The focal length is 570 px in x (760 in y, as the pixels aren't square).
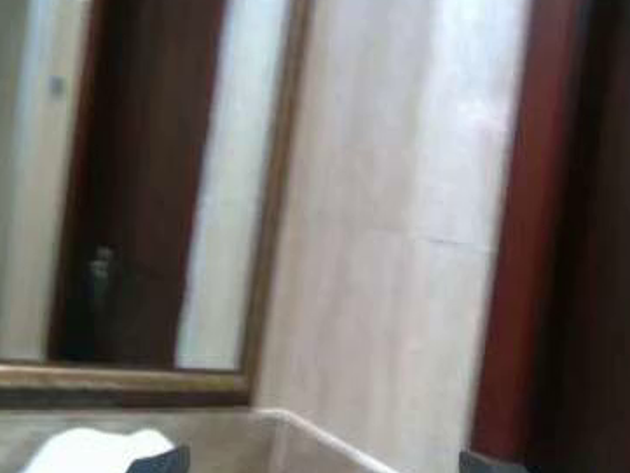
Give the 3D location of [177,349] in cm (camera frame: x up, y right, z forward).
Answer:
(-19.6, -31.8, 129.1)

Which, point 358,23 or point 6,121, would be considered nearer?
point 6,121

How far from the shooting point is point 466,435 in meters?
0.772

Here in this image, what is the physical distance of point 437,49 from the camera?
0.925 meters

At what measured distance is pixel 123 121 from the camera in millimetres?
1556

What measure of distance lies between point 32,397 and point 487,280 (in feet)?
2.043

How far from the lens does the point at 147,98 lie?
1507 mm

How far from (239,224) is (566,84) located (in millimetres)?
664

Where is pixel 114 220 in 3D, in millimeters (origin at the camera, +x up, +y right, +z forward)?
(31, -551, 1545)

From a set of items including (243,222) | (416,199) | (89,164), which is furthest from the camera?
(89,164)

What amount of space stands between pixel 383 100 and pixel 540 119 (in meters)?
0.293

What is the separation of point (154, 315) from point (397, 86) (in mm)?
761

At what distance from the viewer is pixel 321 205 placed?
1.044 m

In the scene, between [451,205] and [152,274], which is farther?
[152,274]

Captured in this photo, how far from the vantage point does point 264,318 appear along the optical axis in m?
0.998

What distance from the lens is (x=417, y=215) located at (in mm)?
907

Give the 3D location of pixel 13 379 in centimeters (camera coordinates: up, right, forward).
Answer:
(-13.3, -37.5, 68.7)

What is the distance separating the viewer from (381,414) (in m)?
0.900

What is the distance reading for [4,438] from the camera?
26.93 inches

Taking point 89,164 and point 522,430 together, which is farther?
point 89,164

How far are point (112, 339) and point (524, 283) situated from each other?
1.128m

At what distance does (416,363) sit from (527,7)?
0.415 meters

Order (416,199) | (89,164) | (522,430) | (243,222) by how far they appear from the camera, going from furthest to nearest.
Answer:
1. (89,164)
2. (243,222)
3. (416,199)
4. (522,430)
